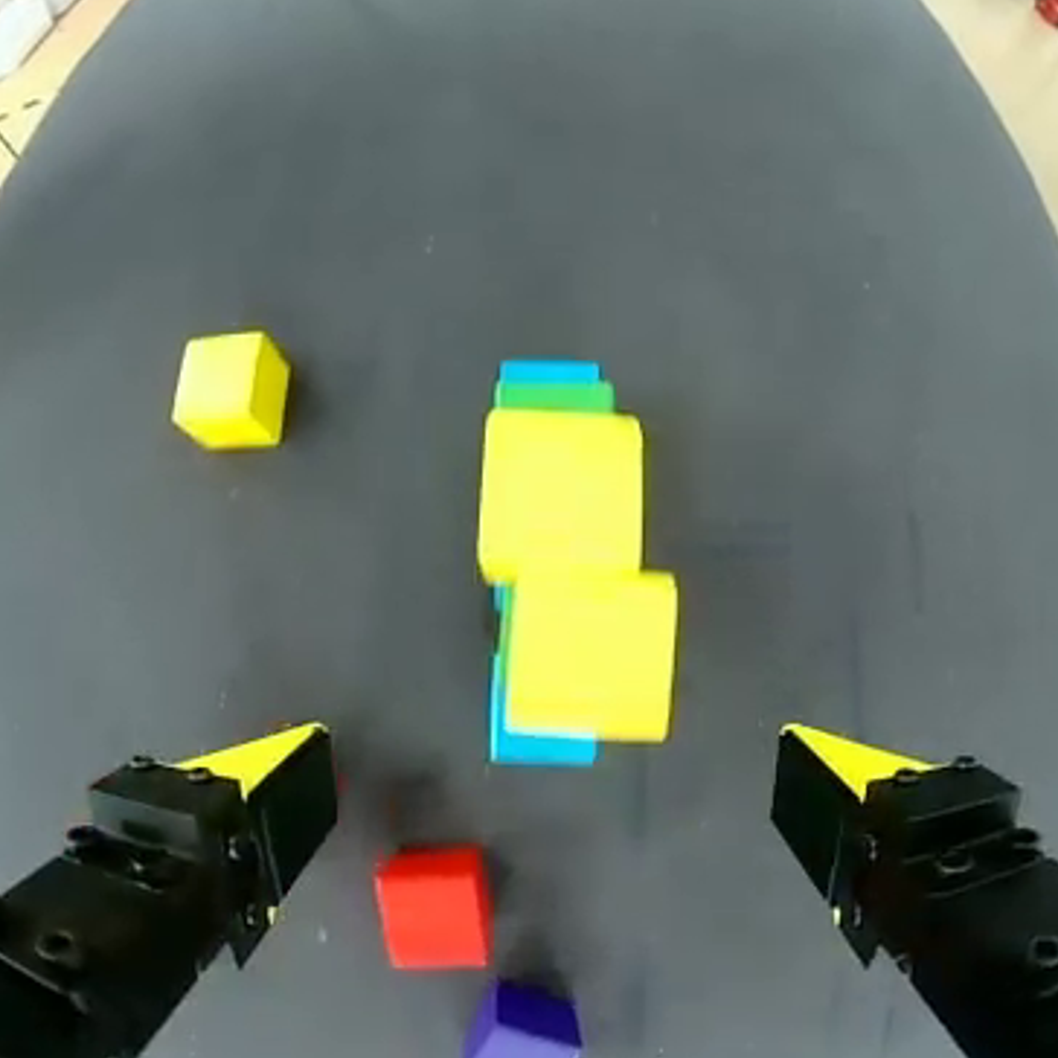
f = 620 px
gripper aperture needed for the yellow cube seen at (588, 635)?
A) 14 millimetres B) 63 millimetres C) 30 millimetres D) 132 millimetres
C
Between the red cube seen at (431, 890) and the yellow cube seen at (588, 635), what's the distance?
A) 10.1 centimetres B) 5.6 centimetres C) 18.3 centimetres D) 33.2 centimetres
A
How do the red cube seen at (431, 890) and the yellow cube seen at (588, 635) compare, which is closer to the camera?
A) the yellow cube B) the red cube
A
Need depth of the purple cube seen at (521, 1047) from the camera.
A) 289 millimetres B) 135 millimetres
B
